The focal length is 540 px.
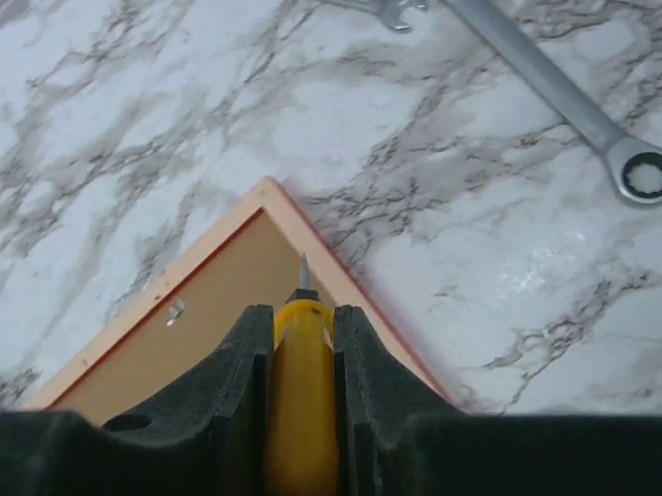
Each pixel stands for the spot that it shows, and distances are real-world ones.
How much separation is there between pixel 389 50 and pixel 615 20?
0.139 m

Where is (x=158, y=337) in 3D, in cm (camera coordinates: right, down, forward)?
(-12.4, 6.4, 38.7)

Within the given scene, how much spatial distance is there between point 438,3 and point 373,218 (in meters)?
0.152

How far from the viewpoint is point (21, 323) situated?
442mm

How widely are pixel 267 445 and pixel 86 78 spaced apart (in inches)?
17.91

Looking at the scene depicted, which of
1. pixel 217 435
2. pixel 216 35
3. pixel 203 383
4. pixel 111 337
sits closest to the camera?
pixel 217 435

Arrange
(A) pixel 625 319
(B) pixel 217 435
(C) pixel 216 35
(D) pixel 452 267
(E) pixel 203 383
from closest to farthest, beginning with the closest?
(B) pixel 217 435 → (E) pixel 203 383 → (A) pixel 625 319 → (D) pixel 452 267 → (C) pixel 216 35

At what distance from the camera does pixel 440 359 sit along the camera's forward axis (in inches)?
12.69

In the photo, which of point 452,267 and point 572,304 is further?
point 452,267

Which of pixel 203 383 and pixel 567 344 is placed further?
pixel 567 344

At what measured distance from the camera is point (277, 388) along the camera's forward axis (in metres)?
0.112

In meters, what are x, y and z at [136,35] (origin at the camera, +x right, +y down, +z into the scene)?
(-0.164, -0.179, 0.454)

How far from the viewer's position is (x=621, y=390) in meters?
0.287

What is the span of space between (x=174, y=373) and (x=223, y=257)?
0.088 m

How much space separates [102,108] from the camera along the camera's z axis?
1.484 ft

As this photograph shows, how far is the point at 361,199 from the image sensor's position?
1.172 ft

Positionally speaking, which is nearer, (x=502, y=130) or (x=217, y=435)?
(x=217, y=435)

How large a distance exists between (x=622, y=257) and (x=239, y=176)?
25.3 centimetres

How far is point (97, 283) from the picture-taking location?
0.421m

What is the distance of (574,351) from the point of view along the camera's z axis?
29.8 centimetres

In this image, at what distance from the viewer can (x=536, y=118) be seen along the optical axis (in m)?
0.327

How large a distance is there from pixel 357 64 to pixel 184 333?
22.3cm

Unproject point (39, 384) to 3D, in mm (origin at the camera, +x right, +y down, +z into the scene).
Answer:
(-230, 108, 424)
